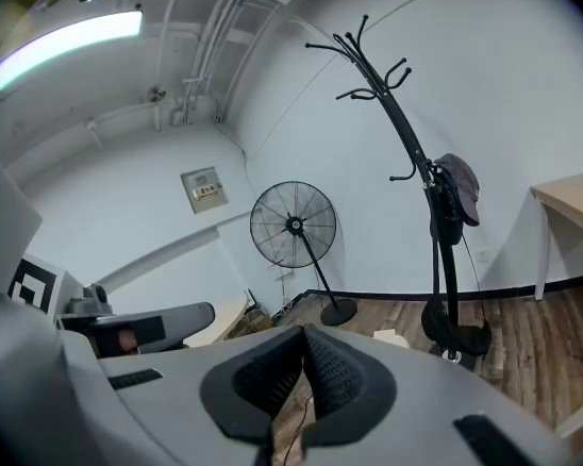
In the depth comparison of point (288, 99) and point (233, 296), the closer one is point (288, 99).
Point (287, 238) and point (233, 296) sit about 1.1 m from each other.
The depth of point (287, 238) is 1.5 m.
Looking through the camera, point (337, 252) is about 1.7 m away.
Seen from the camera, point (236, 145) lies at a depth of 2.3 m.
